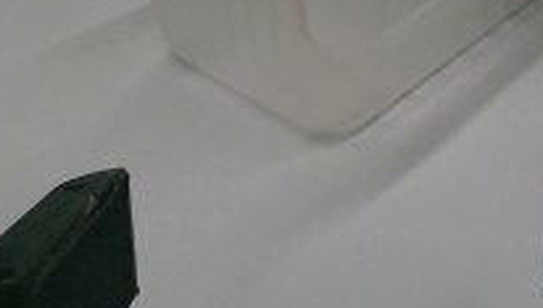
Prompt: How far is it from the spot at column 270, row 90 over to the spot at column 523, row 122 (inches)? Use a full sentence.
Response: The Euclidean distance from the spot at column 270, row 90 to the spot at column 523, row 122 measures 4.5in.

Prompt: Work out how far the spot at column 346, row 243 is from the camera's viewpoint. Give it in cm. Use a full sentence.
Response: Relative to the camera, the spot at column 346, row 243 sits at a depth of 21.1cm.

